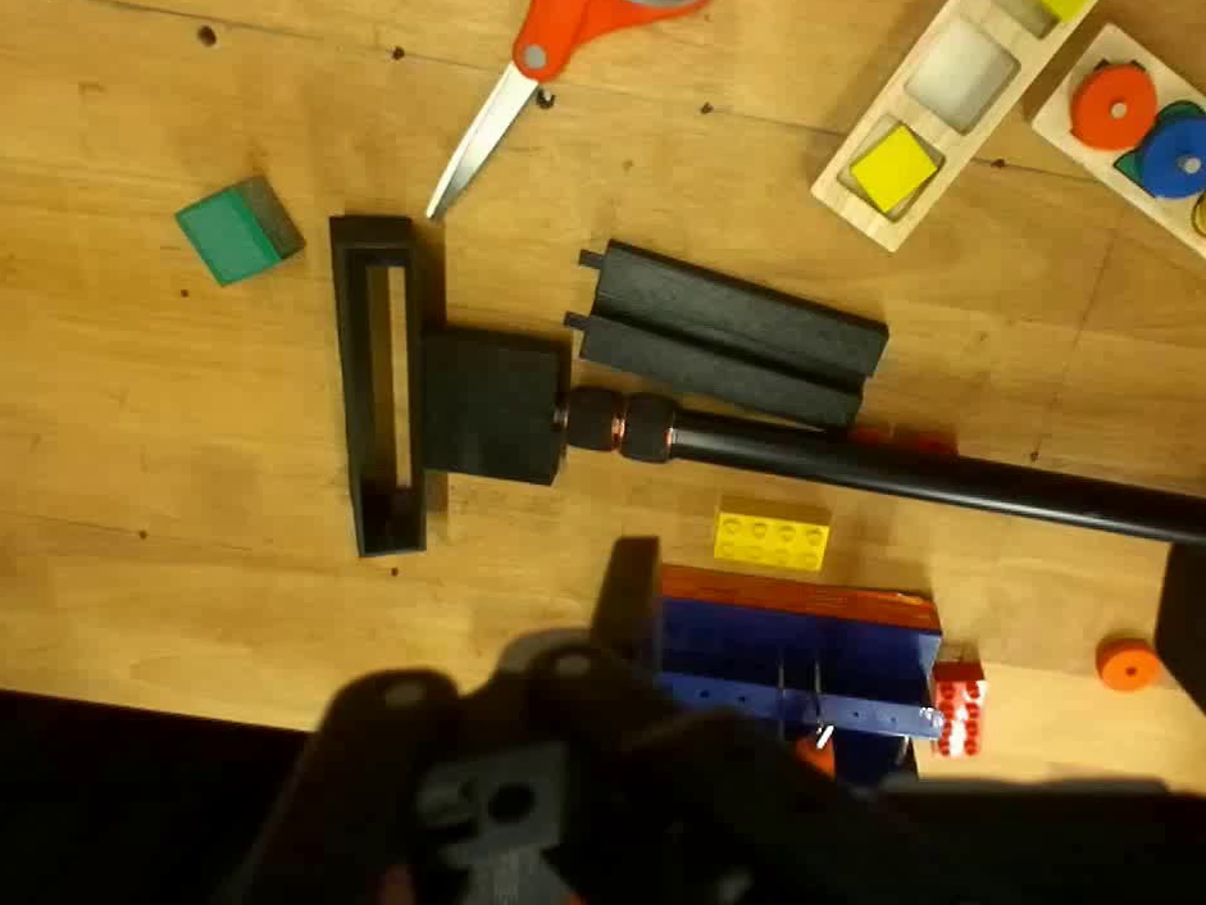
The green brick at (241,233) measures 2 inches across.
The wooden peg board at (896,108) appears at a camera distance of 17 inches.
